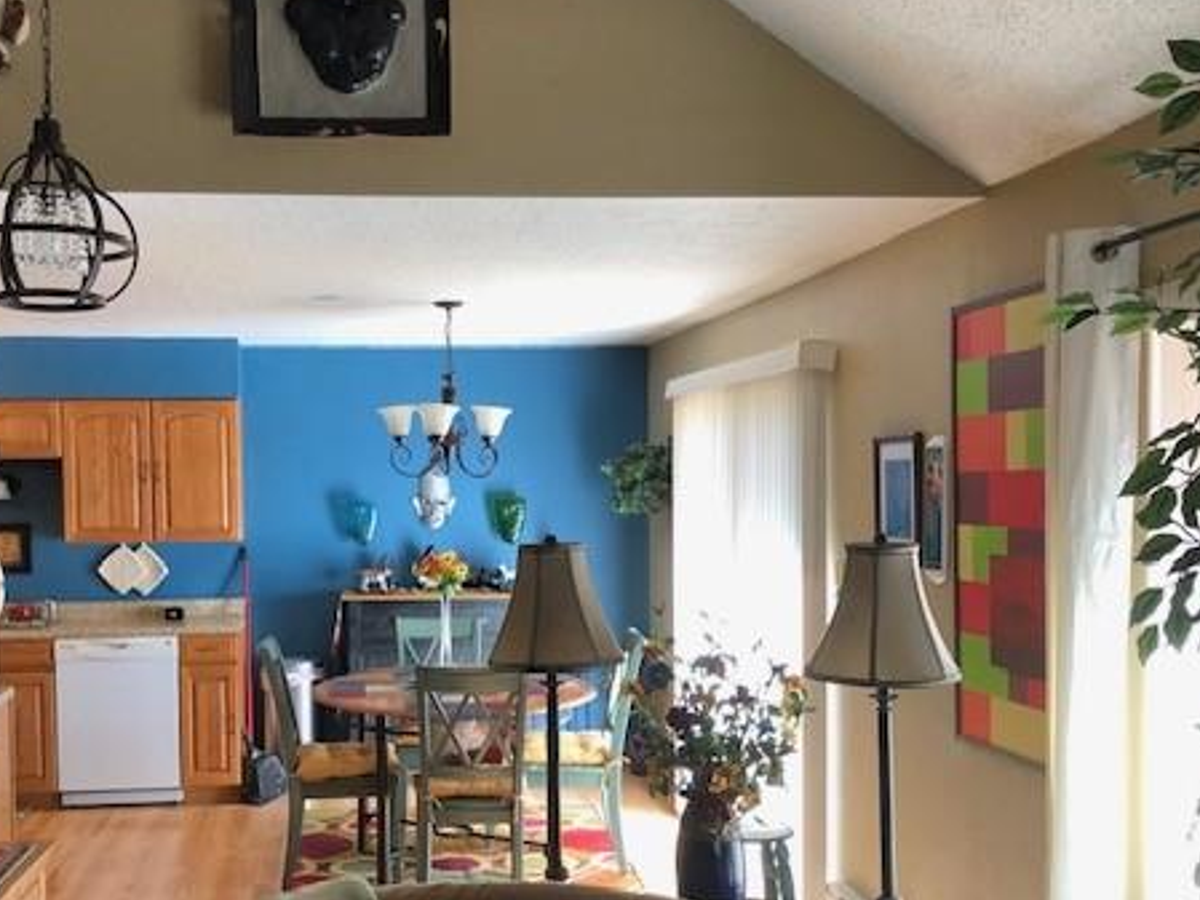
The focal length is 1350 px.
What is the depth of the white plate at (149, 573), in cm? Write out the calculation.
Edge pixels: (148, 543), (148, 596)
True span ≈ 27.9 cm
Span in the image = 596 - 543 = 53 px
Distance = focal length · true span / span in the image = 1350 · 27.9 / 53 = 710.7 cm
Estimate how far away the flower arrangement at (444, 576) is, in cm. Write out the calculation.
Edge pixels: (413, 570), (469, 570)
True span ≈ 29.5 cm
Span in the image = 469 - 413 = 56 px
Distance = focal length · true span / span in the image = 1350 · 29.5 / 56 = 711.2 cm
